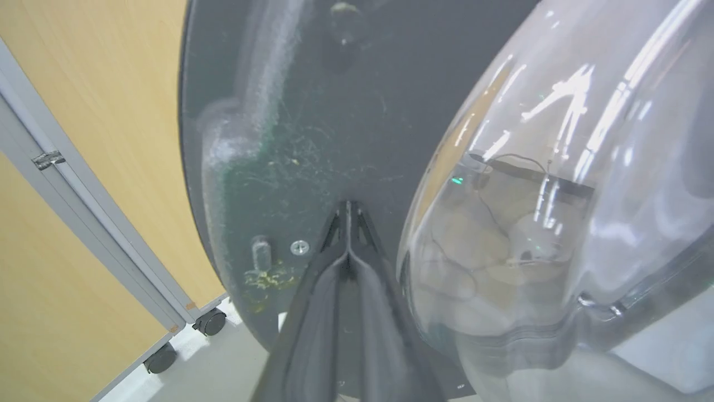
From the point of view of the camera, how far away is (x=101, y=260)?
42.4 cm

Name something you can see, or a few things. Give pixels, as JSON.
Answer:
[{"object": "screw", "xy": [299, 247]}, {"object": "castor", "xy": [209, 322]}, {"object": "wooden panel", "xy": [83, 112]}]
